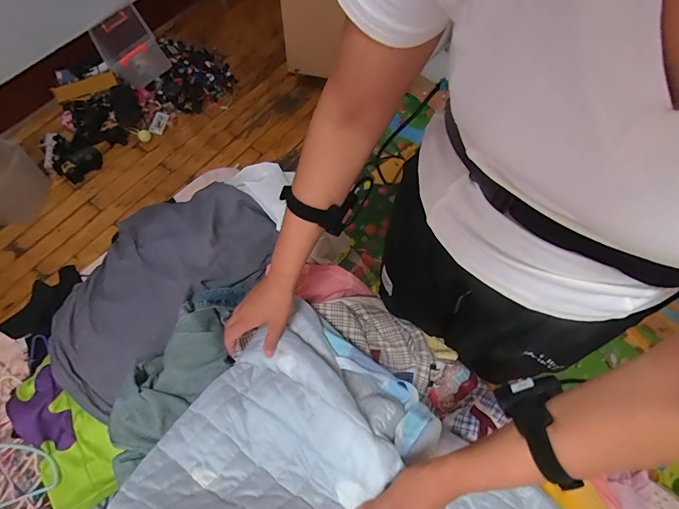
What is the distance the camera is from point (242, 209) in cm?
80.1

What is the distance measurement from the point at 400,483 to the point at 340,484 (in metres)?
0.079

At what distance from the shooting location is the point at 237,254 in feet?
2.569

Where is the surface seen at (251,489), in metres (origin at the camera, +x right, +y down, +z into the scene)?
(-0.107, 0.287, 0.480)

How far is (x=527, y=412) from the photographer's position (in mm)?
422

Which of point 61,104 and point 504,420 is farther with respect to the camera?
point 61,104

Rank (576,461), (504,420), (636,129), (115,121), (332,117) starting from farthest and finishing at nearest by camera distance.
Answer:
(115,121) > (504,420) > (332,117) > (576,461) > (636,129)

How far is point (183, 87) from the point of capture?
1933 mm

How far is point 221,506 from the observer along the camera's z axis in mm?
444

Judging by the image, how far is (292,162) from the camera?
1.758 metres

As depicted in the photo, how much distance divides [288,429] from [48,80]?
2.190 m

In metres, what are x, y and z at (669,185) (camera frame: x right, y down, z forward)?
(0.182, -0.038, 0.216)

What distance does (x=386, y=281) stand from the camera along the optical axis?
727 mm

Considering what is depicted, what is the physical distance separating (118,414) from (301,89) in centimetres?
177.4

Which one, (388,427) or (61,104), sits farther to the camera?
(61,104)

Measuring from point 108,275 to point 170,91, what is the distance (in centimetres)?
145.8

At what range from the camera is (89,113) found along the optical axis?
1.818m

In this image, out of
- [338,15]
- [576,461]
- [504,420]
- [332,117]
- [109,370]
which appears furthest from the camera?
[338,15]

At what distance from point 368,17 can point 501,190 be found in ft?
0.613

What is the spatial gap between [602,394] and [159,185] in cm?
179.2

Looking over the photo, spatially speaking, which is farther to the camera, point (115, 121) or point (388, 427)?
point (115, 121)

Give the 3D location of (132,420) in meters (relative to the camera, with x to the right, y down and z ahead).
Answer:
(-0.320, 0.257, 0.606)

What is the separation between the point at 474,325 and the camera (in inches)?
23.62
